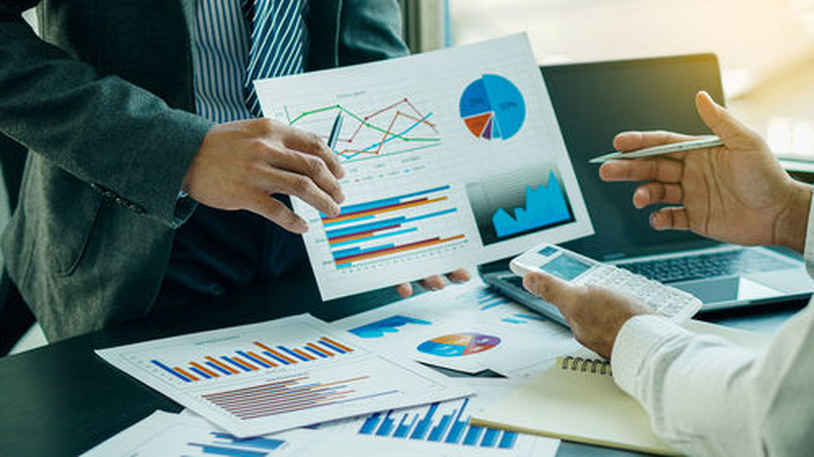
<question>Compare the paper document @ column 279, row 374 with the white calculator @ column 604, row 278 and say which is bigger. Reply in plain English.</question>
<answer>The paper document.</answer>
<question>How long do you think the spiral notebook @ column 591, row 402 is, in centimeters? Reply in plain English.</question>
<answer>21.4 centimeters or so.</answer>
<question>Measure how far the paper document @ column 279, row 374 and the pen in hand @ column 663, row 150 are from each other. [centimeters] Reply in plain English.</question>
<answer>Best guess: 37.3 centimeters.</answer>
